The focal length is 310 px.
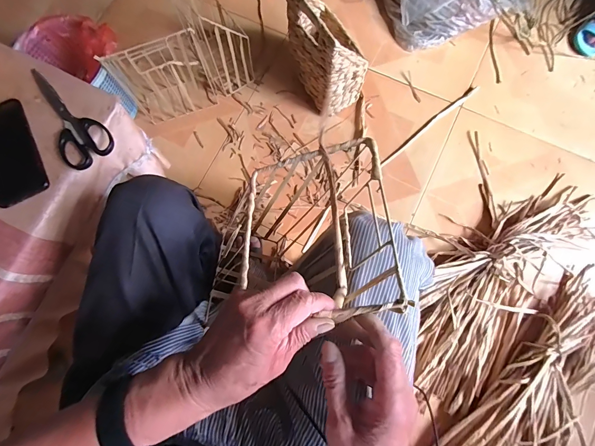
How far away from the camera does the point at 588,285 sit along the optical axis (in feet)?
2.755

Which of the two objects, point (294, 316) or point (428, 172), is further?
point (428, 172)

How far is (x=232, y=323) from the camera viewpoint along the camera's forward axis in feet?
0.862

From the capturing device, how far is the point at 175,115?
3.033ft

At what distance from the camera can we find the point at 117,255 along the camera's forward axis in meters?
0.363

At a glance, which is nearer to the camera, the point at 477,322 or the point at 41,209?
the point at 41,209

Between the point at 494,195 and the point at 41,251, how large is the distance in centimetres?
104.8

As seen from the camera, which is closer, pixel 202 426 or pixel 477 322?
pixel 202 426

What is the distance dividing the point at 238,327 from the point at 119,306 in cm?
18.8

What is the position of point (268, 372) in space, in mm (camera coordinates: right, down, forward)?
(-26, 132, 272)

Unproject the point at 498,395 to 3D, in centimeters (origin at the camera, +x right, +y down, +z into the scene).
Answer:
(47.6, 41.1, 75.9)

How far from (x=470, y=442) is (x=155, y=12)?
152.3 cm

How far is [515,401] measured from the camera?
2.454 ft

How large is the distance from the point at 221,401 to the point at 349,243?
0.714 feet

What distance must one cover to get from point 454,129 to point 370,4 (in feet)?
1.632

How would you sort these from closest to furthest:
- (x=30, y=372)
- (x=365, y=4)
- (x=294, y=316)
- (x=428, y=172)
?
(x=294, y=316) → (x=30, y=372) → (x=428, y=172) → (x=365, y=4)

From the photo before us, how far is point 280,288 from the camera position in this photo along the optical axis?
278 millimetres

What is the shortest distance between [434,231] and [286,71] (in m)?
0.652

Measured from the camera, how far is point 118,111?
47.6cm

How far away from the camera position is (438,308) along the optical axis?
2.646ft

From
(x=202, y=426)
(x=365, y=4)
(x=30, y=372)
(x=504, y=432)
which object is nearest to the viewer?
(x=202, y=426)

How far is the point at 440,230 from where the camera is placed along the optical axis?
2.857ft

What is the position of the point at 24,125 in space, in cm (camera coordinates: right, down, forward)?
(-41.5, -14.8, 45.1)
